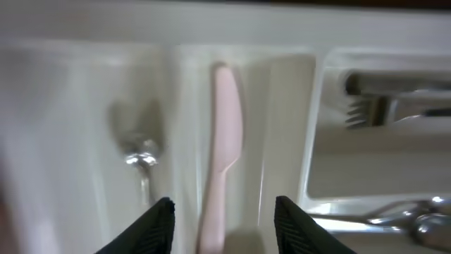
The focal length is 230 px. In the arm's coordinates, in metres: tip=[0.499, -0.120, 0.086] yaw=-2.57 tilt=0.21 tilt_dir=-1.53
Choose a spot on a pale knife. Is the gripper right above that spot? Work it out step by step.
Pale knife: pixel (222, 141)
Where the gripper would land: (213, 140)
Offset right in the picture: about 0.007 m
Offset up in the picture: about -0.001 m
Picture right, in the arm's axes = (cos(yaw), sin(yaw)) = (cos(-2.57), sin(-2.57)) = (-0.841, -0.541)
Picture up, in the arm's axes = (-sin(yaw), cos(yaw)) = (0.541, -0.841)
Move = offset right * picture right + offset up * picture up = 0.007 * (-0.841, -0.541) + (-0.001) * (0.541, -0.841) = (-0.006, -0.003) m
Target = tip + move = (0.499, -0.120) + (-0.006, -0.003) = (0.493, -0.123) m
Length of the move = sqrt((-0.006)^2 + (-0.003)^2) = 0.007 m
Lined up (within 0.02 m)? 0.007 < 0.02, so yes
